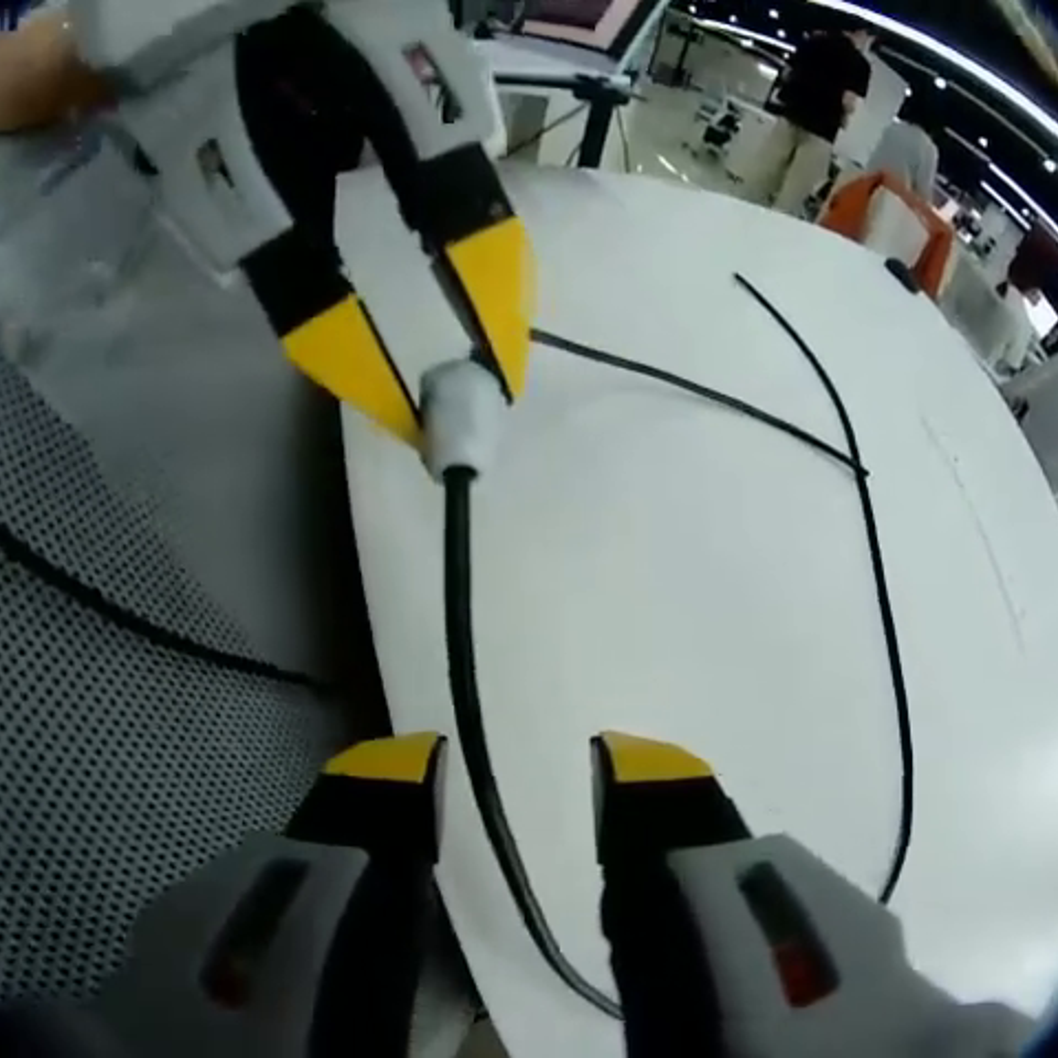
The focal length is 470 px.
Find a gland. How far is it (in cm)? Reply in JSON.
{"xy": [459, 415], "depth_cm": 10.8}
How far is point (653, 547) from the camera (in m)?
0.23
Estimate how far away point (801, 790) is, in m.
0.18
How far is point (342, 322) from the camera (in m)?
0.10
